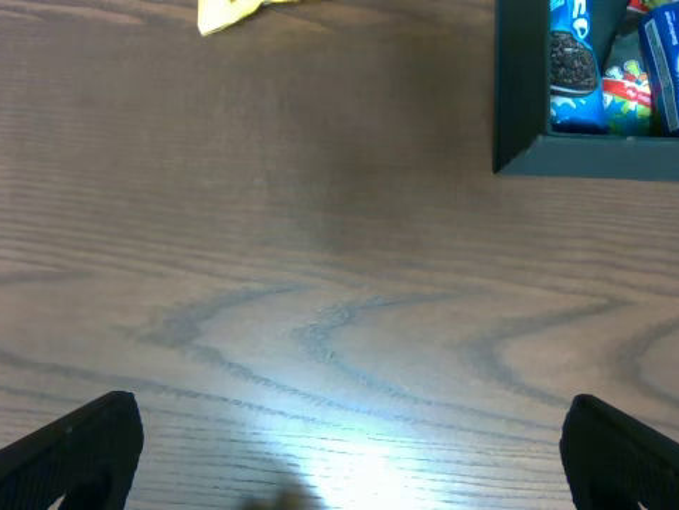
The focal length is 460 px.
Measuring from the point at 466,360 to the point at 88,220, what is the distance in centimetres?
27.4

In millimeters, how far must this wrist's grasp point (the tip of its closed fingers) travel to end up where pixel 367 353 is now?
212

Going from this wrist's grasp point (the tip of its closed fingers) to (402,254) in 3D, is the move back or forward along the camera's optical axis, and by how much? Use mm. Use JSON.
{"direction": "forward", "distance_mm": 213}

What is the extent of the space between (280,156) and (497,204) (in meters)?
0.151

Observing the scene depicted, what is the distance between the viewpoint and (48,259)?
1.042ft

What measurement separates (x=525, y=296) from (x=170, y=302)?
23.8cm

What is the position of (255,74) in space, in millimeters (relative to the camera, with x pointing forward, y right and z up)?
(323, -59, 126)

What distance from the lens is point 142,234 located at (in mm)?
316

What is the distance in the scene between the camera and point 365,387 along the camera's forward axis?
302 millimetres

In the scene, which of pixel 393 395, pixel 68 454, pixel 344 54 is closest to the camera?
pixel 68 454

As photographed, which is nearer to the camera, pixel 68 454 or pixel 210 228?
pixel 68 454

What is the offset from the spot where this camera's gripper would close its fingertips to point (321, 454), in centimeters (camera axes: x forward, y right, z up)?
(20.5, -1.2, -9.6)

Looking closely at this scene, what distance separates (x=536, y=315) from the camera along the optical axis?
0.302 m

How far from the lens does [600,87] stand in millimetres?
261

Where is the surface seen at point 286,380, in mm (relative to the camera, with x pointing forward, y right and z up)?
(305, -35, -83)

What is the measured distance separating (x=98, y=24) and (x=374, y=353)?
0.997ft

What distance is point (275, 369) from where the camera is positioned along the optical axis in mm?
306

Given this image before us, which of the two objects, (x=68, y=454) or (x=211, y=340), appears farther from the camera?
(x=211, y=340)

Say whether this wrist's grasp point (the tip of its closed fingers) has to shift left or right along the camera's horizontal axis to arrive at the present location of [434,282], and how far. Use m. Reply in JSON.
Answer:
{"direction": "right", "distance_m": 0.063}

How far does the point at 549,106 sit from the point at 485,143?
0.271ft

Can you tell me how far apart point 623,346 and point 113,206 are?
1.169ft

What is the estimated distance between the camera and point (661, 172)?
28.3cm

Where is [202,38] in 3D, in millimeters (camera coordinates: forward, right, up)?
(326, -97, 153)

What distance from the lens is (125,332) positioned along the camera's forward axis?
1.022 ft

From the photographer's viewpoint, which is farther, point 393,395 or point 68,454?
point 393,395

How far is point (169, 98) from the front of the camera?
0.324 metres

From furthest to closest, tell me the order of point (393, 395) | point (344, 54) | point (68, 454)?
1. point (344, 54)
2. point (393, 395)
3. point (68, 454)
